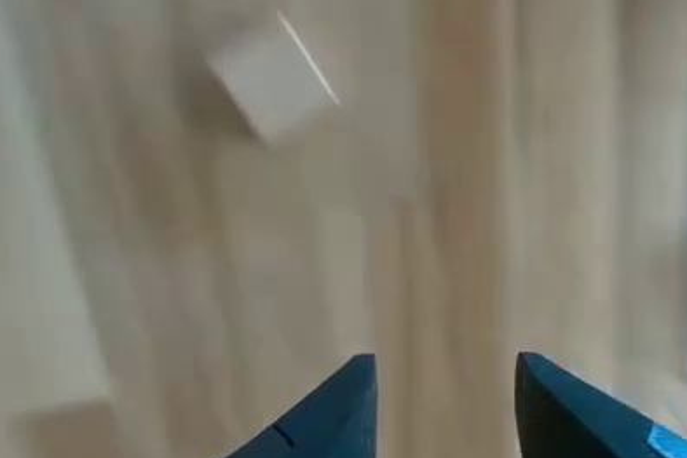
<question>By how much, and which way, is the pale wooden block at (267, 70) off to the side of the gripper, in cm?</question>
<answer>5.7 cm to the left</answer>
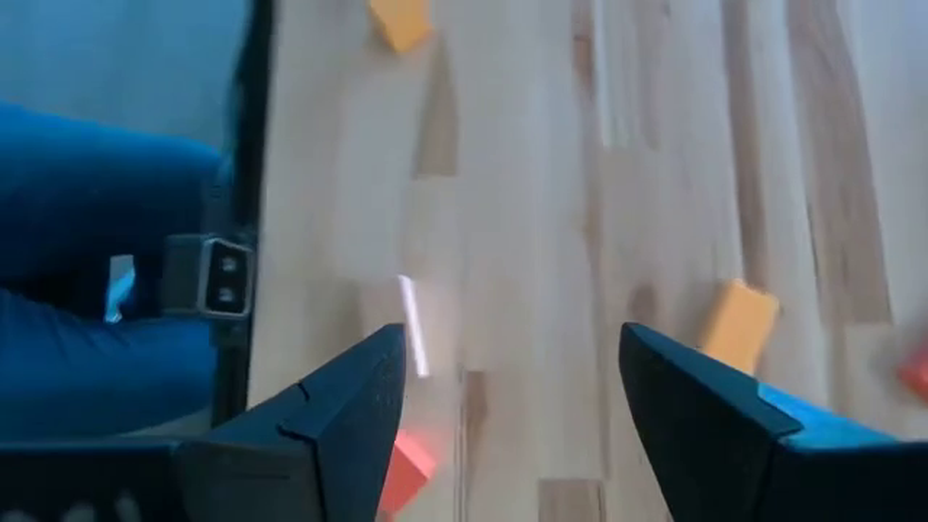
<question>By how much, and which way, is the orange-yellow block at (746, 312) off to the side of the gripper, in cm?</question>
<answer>15.2 cm to the right</answer>
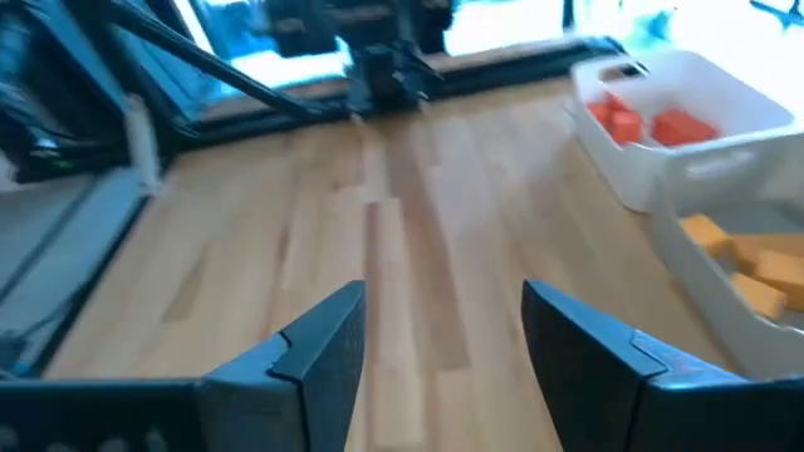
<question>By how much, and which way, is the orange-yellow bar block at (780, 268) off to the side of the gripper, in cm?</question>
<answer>26.8 cm to the right</answer>
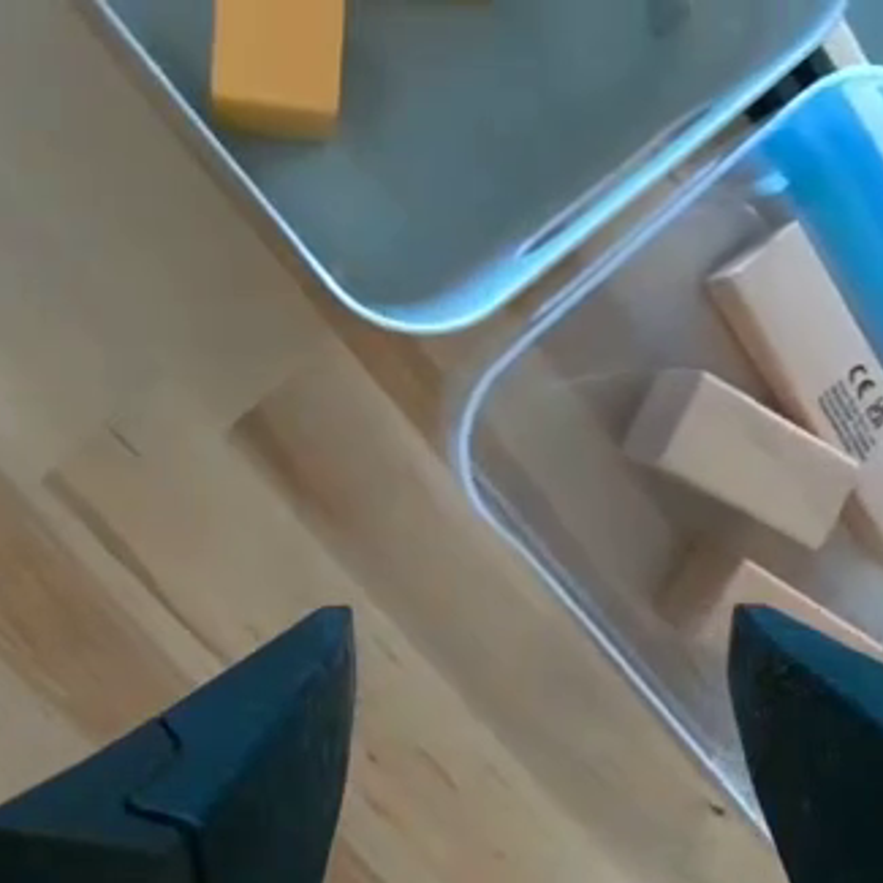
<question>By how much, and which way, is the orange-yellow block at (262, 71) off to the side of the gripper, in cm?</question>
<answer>6.0 cm to the left</answer>
